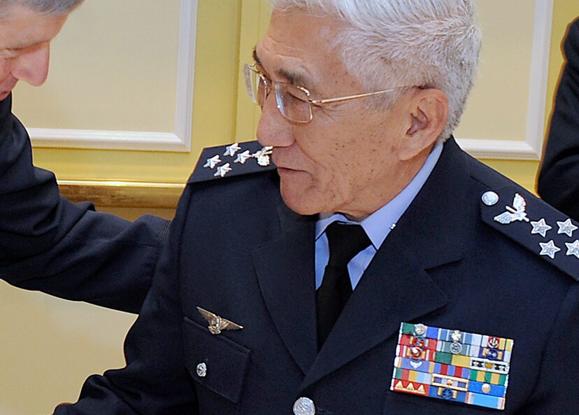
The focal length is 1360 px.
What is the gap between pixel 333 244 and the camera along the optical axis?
5.33 feet

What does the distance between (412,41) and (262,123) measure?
0.66 ft

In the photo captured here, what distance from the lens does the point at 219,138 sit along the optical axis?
4.35 metres

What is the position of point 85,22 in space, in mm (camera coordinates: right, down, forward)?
(-625, -565, 4189)

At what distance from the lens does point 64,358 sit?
4.28m

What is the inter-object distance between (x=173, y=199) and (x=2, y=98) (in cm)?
249

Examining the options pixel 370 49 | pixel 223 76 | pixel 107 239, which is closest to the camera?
pixel 370 49

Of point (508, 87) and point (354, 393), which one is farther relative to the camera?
point (508, 87)

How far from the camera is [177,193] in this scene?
13.5 feet

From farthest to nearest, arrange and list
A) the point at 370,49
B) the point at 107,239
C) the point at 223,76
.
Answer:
1. the point at 223,76
2. the point at 107,239
3. the point at 370,49

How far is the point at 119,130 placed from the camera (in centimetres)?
425

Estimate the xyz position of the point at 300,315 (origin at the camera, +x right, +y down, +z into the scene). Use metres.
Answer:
(0.01, 0.12, 1.58)

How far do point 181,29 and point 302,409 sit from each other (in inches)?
112

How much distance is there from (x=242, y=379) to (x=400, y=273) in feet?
0.73

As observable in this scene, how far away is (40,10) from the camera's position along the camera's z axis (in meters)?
1.50

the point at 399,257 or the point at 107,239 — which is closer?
the point at 399,257

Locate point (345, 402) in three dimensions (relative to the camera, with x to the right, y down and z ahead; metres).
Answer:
(0.06, 0.22, 1.55)

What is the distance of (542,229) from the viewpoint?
1598mm

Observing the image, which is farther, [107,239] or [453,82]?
[107,239]

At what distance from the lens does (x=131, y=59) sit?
4.24m

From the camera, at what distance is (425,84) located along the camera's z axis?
1541 mm

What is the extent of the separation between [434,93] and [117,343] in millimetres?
2909

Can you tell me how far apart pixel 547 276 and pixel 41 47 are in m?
0.63
